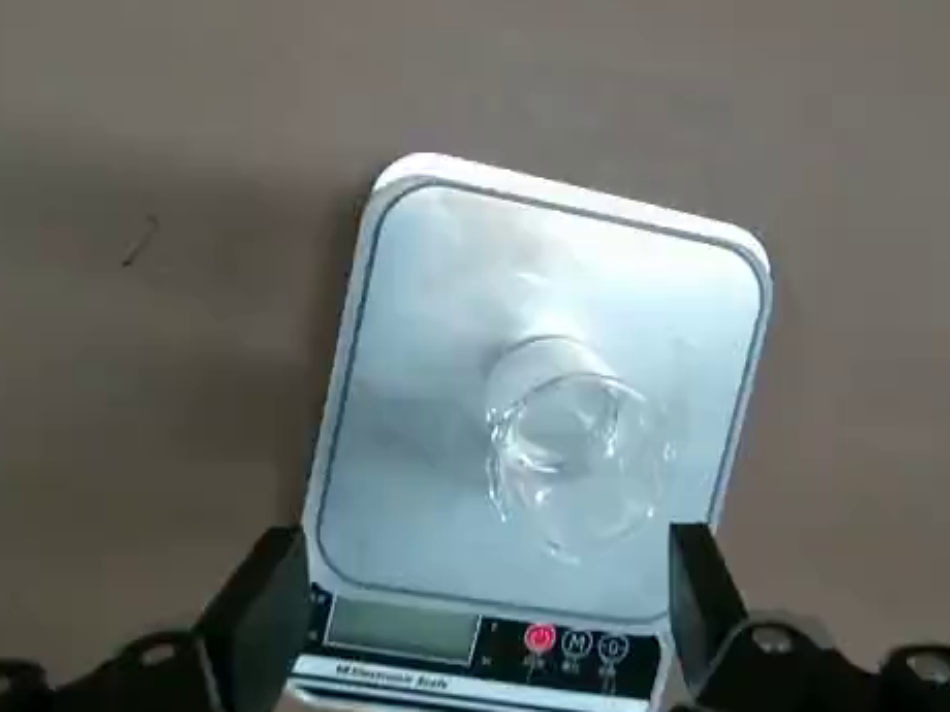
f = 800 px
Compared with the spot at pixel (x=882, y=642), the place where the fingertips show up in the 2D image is higher.
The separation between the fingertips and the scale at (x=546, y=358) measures 4 in.
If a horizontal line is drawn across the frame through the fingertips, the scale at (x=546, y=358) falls above it.
